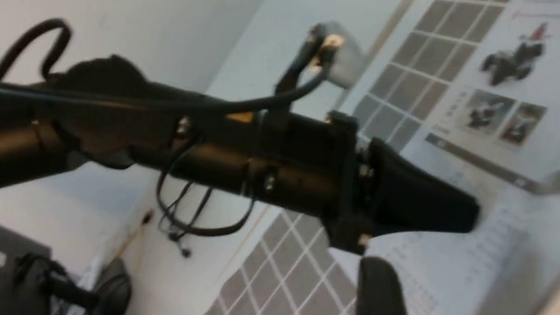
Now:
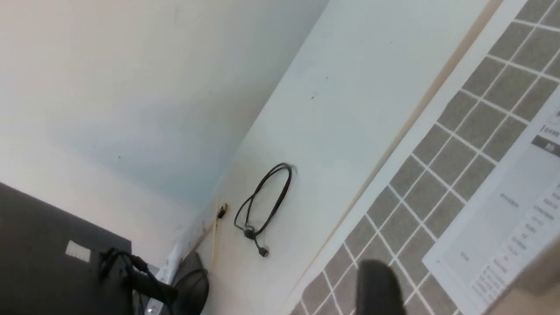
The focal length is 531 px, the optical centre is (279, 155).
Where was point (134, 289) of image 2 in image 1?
[53, 295]
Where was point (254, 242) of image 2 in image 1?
[178, 244]
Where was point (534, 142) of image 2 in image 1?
[427, 139]
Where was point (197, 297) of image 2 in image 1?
[118, 302]
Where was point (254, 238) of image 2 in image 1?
[177, 240]
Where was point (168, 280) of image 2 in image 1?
[89, 286]
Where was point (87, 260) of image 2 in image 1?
[2, 264]
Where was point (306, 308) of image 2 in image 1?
[224, 303]
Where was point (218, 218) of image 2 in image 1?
[144, 223]
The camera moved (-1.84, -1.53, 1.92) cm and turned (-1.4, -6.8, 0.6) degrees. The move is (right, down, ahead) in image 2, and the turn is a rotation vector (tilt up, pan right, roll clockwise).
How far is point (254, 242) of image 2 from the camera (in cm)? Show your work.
Match in image 1: (178, 244)
Lens distortion: small
With the camera's turn undone = (178, 244) rotated by (1.4, 6.8, -0.6) degrees = (243, 230)
Shift in y = 230 - 242 = -12 px
Pixels from centre = 230 - 155 = 75 px
Depth = (focal length × move down - pixels from centre × move ahead) / shift = (531 × (-1.53) - 75 × 1.92) / (-12) = (-812.43 - 144) / (-12) = -956.43 / (-12) = 79.7 cm
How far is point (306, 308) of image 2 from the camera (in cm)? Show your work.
Match in image 1: (224, 303)
Lens distortion: small
With the camera's turn undone = (224, 303) rotated by (1.4, 6.8, -0.6) degrees = (289, 289)
Shift in y = 289 - 308 = -19 px
Pixels from centre = 289 - 155 = 134 px
Depth = (focal length × move down - pixels from centre × move ahead) / shift = (531 × (-1.53) - 134 × 1.92) / (-19) = (-812.43 - 257.28) / (-19) = -1069.71 / (-19) = 56.3 cm
